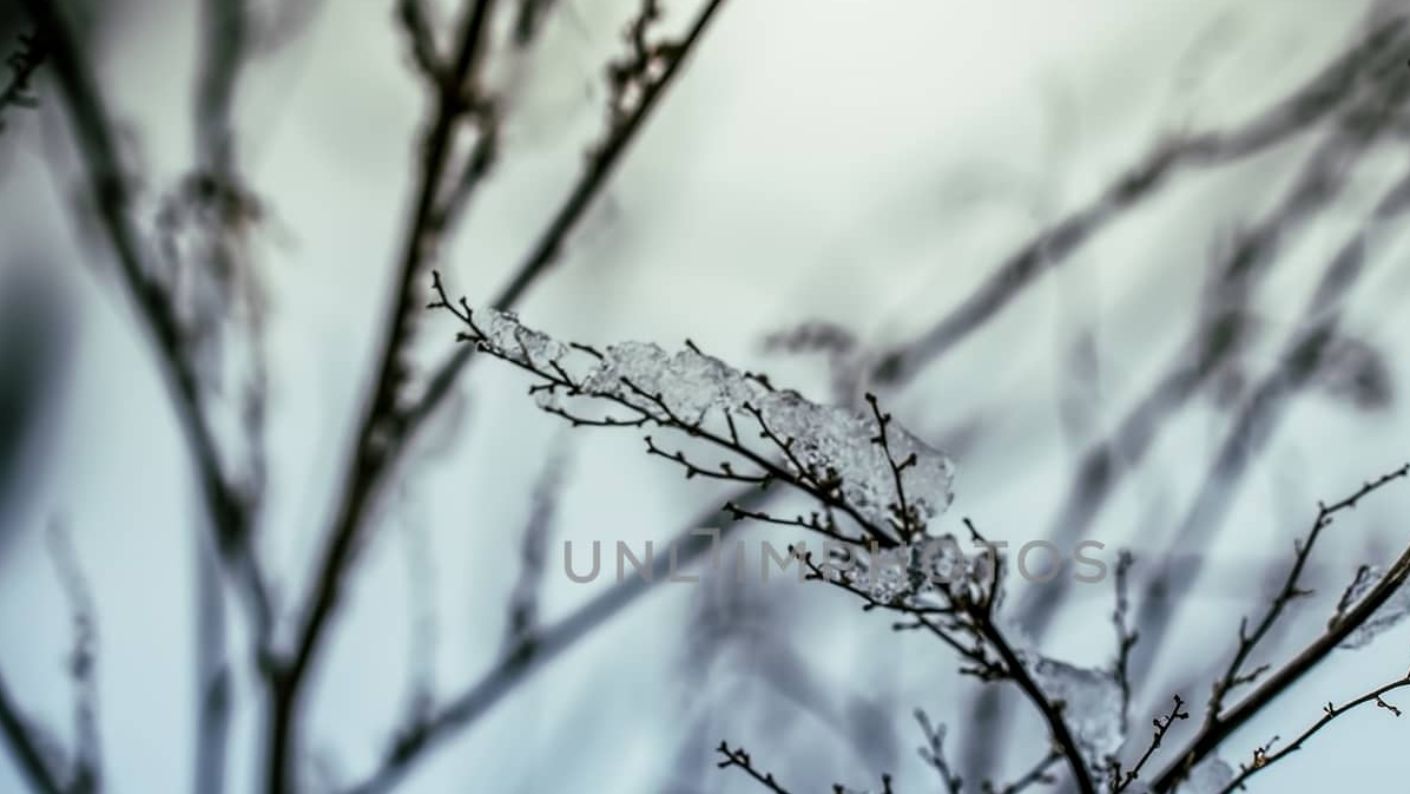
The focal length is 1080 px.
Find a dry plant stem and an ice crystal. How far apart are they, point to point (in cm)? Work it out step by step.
Dry plant stem: pixel (1355, 704), depth ≈ 11.6 cm
Ice crystal: pixel (758, 408), depth ≈ 11.2 cm
Difference across the image ≈ 7.1 cm
Depth difference = 11.6 − 11.2 = 0.4 cm
Straight-line distance = √(difference across the image² + depth difference²) = √(7.1² + 0.4²) = 7.1 cm
